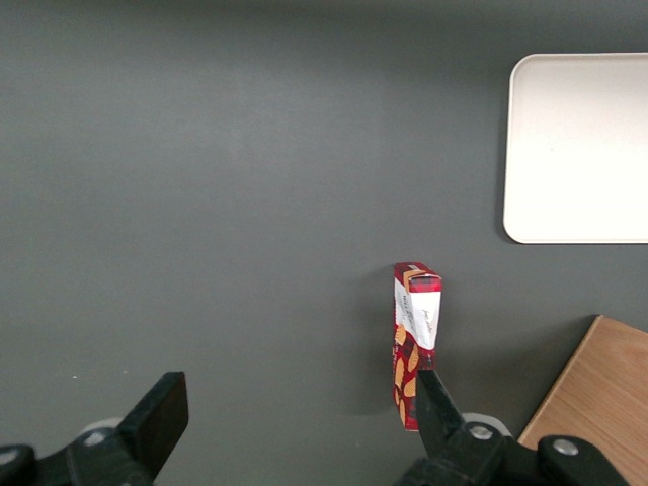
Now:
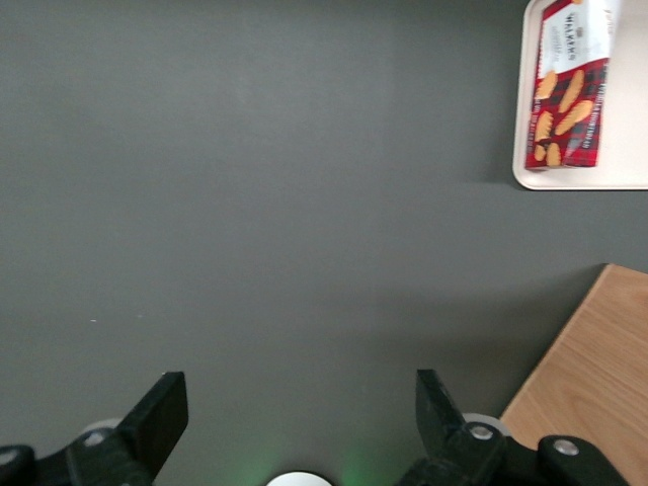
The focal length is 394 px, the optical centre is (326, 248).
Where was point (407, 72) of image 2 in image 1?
[398, 129]
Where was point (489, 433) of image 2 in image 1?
on the gripper
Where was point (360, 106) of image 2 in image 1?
[353, 161]
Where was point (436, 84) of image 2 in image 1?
[427, 141]
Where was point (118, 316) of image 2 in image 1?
[102, 371]
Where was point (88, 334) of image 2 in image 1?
[68, 391]
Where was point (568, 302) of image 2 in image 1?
[560, 353]
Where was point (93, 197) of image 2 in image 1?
[79, 250]
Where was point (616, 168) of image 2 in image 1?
[601, 223]
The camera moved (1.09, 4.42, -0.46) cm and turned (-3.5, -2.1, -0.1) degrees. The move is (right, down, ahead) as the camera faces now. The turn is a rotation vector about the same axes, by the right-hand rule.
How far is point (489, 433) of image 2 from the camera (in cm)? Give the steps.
Match in image 1: it moves with the camera, so can't triangulate
Estimated depth ≈ 10.1 cm
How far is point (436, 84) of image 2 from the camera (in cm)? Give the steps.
Match in image 1: (427, 141)
Lens distortion: small
With the camera's turn undone = (427, 141) rotated by (3.5, 2.1, 0.1) degrees = (445, 114)
Parallax in y = 114 - 84 = 30 px
Pixels from centre = 114 - 248 = -134 px
Depth = (focal length · move down - pixels from centre · move ahead) / parallax = (394 · 4.42 - (-134) · (-0.46)) / 30 = (1741.48 - 61.64) / 30 = 1679.84 / 30 = 56.0 cm
